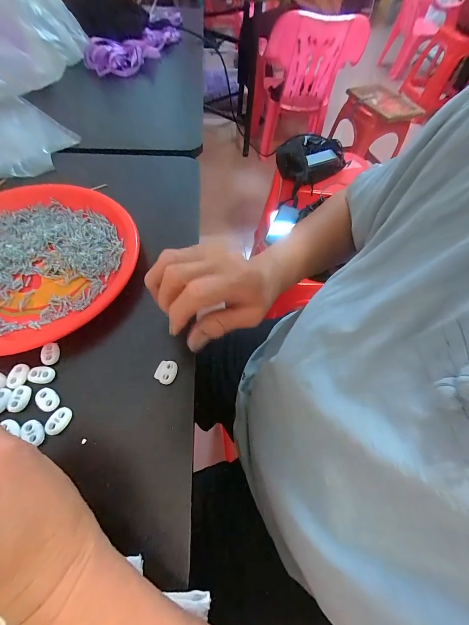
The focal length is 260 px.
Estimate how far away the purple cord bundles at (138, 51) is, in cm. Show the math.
Endpoints: (84, 57), (180, 39)
Real span ~ 21.2 cm
Span in the image = sqrt((180 - 84)**2 + (57 - 39)**2) = 98 px
Distance from the camera = focal length * real span / span in the image = 260 * 21.2 / 98 = 56.2 cm
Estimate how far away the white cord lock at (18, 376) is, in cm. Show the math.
Endpoints: (23, 363), (11, 389)
Real span ~ 2.6 cm
Span in the image = sqrt((23 - 11)**2 + (389 - 363)**2) = 29 px
Distance from the camera = focal length * real span / span in the image = 260 * 2.6 / 29 = 23.3 cm
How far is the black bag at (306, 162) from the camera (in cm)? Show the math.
Endpoints: (281, 177), (340, 142)
Real span ~ 23.3 cm
Span in the image = sqrt((340 - 281)**2 + (177 - 142)**2) = 69 px
Distance from the camera = focal length * real span / span in the image = 260 * 23.3 / 69 = 87.8 cm
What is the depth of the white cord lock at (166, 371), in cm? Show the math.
Endpoints: (165, 360), (165, 385)
Real span ~ 2.4 cm
Span in the image = 385 - 360 = 25 px
Distance from the camera = focal length * real span / span in the image = 260 * 2.4 / 25 = 25.0 cm
